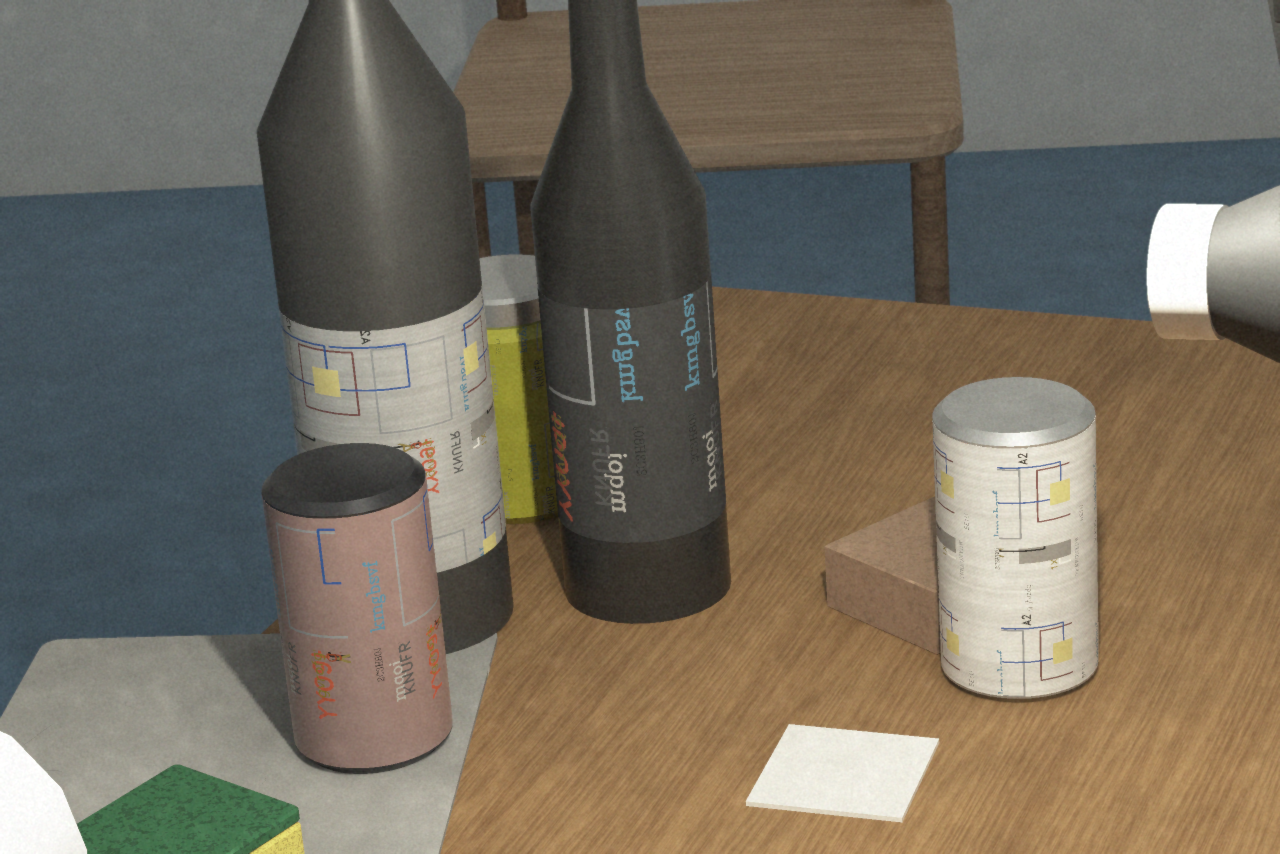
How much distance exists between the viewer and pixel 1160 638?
1.292m

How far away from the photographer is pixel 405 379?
1.268m

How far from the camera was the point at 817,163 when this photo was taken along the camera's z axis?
2.449 metres

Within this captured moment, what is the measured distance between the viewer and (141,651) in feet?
4.413

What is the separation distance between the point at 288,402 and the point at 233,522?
29.9cm

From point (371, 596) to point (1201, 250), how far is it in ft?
1.949

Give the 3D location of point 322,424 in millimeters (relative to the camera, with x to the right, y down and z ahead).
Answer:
(-135, -1, 1284)

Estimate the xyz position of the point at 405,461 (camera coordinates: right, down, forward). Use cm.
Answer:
(-9.4, 1.4, 121.3)

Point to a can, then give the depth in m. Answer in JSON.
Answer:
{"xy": [1016, 538], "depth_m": 1.215}

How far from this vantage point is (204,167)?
153.26 inches

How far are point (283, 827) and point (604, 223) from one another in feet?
0.968

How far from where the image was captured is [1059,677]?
1243mm

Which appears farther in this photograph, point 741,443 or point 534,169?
point 534,169

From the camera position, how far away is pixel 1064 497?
1213 mm

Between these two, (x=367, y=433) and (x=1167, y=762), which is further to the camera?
(x=367, y=433)

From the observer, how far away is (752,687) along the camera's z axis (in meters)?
1.278

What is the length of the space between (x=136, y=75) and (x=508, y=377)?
2.544m

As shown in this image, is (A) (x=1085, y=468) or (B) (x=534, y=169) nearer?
(A) (x=1085, y=468)
